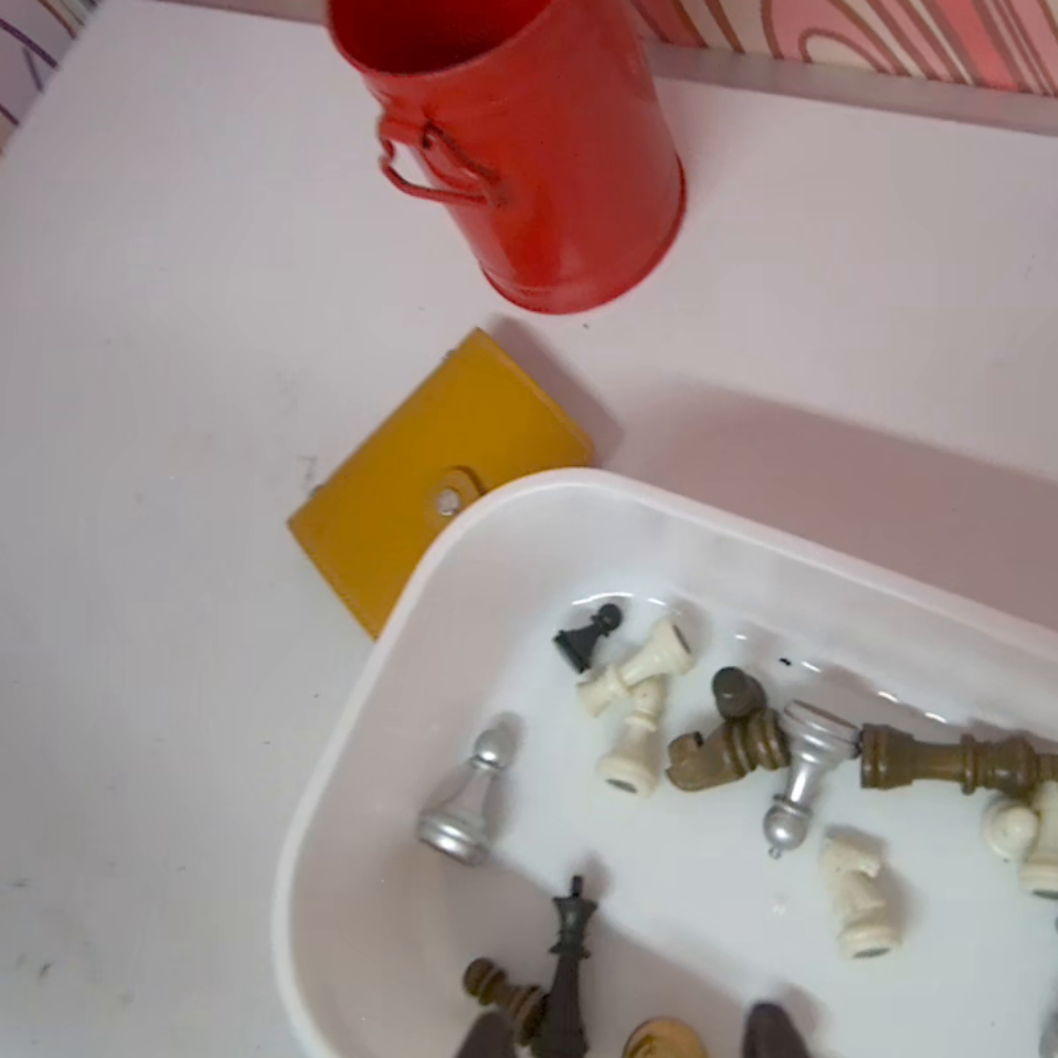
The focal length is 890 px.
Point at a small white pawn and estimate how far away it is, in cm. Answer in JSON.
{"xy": [850, 861], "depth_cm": 26.2}
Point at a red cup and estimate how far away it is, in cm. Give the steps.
Position in the image: (506, 105)
Edges: (378, 131), (635, 36)
Size in pixels = √((635 - 378)² + (131 - 36)²) = 274 px
Physical size ≈ 9.1 cm
Distance = focal length · physical size / size in pixels = 890 · 9.1 / 274 = 29.6 cm
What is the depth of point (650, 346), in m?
0.351
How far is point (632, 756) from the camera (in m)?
0.289
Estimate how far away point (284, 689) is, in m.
0.345
